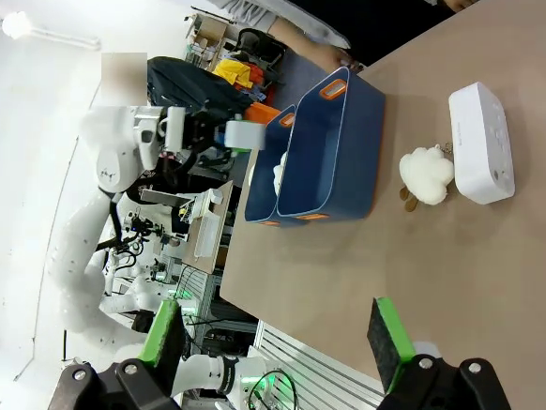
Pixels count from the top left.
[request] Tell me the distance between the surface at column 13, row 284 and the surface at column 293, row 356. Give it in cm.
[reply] 441.1
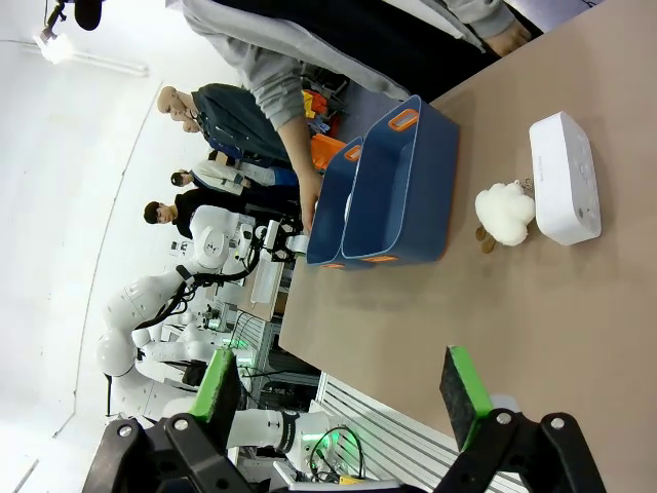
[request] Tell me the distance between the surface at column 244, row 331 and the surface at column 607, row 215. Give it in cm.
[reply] 252.6
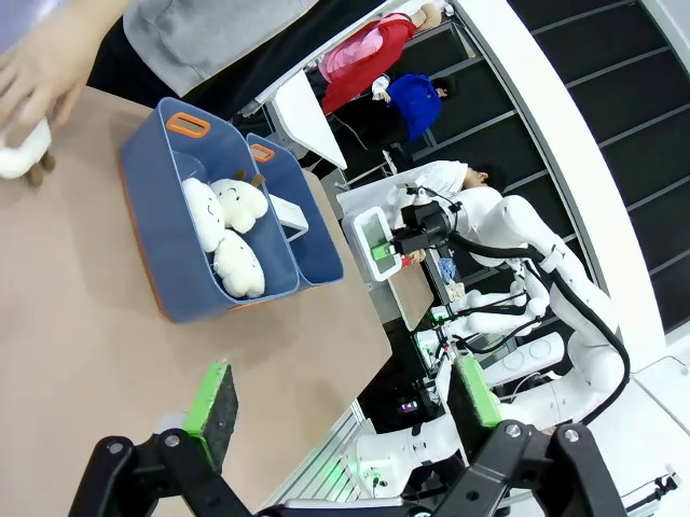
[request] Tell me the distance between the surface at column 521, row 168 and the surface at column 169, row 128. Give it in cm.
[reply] 455.7
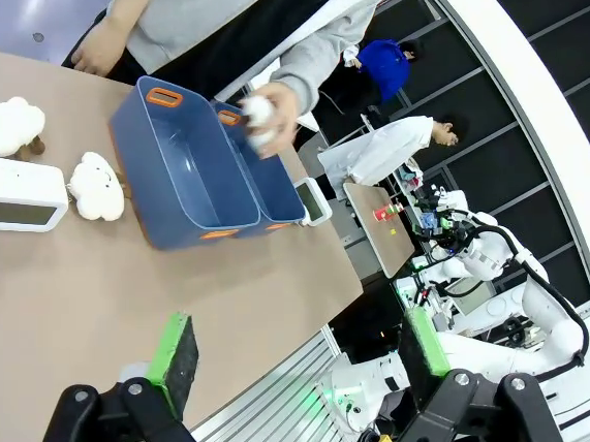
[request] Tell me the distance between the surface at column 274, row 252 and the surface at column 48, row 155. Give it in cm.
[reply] 52.1
